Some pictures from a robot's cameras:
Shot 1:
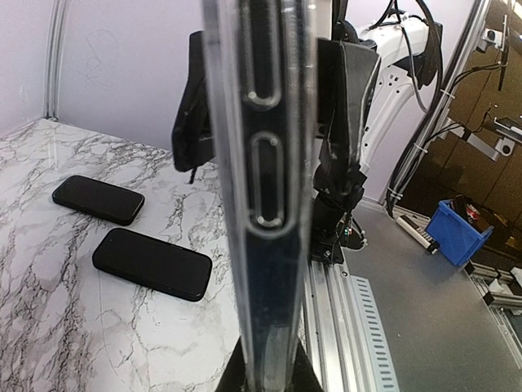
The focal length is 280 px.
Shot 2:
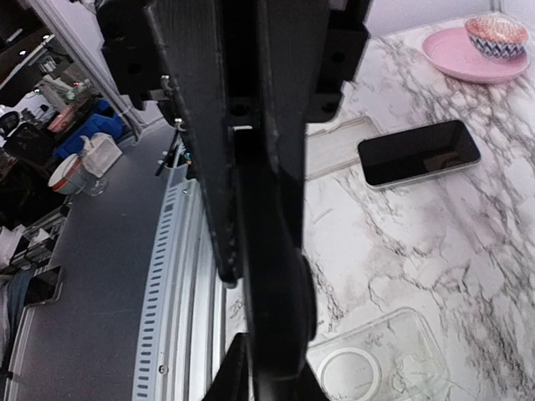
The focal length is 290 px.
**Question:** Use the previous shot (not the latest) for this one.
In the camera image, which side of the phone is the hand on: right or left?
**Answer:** right

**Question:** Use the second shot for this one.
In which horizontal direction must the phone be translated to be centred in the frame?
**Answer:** left

